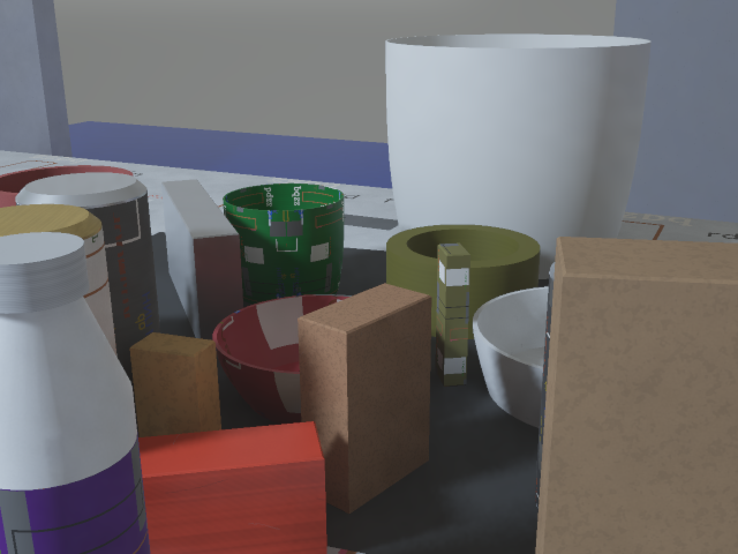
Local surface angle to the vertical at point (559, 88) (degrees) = 1
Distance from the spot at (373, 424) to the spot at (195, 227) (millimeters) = 213
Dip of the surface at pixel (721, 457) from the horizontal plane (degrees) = 90
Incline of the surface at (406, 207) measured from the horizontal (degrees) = 80
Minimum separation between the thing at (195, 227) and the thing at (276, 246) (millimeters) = 8
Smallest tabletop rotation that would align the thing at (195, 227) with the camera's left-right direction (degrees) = 70
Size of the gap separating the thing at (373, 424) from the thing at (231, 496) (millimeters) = 9
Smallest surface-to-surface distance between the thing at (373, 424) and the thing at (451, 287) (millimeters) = 70
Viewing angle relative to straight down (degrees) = 71
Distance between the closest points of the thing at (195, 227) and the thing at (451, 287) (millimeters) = 122
